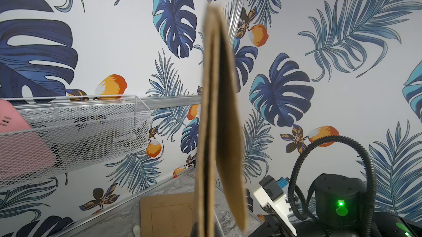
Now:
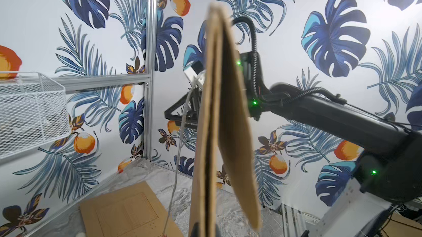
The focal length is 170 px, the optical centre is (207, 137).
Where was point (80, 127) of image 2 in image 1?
[153, 136]
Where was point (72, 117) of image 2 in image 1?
[149, 128]
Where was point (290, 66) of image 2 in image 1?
[380, 117]
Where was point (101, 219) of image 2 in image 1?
[153, 218]
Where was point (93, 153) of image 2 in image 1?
[157, 157]
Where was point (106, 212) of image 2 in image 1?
[158, 212]
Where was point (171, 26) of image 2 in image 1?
[245, 54]
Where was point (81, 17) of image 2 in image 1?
[172, 50]
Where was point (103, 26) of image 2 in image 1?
[187, 55]
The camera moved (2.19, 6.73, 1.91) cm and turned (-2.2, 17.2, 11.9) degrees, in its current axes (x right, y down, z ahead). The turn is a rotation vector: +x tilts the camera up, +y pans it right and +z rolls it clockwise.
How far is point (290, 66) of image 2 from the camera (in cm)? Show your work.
In image 1: (380, 117)
Lens distortion: small, but non-square pixels can throw off triangulation
Depth by eye ≈ 61.0 cm
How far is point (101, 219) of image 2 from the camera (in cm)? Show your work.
In image 1: (153, 218)
Lens distortion: small, but non-square pixels can throw off triangulation
Depth by eye ≈ 55.2 cm
